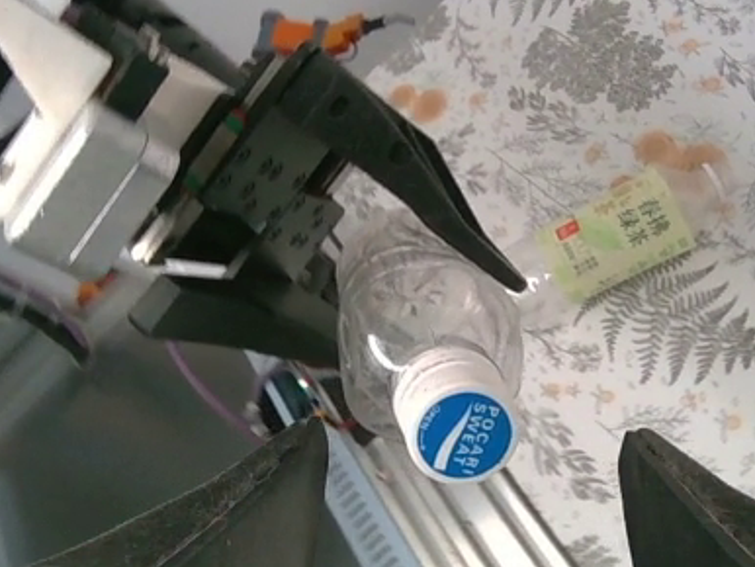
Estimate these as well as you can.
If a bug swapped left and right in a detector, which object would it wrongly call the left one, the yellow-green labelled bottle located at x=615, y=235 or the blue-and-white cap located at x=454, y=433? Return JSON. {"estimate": "the yellow-green labelled bottle"}
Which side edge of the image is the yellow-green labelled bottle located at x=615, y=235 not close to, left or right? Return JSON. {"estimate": "left"}
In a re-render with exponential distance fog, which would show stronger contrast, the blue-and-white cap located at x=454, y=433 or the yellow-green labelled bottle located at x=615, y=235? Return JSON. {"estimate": "the blue-and-white cap"}
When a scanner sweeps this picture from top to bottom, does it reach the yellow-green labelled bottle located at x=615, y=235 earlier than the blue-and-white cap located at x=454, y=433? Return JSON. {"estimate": "yes"}
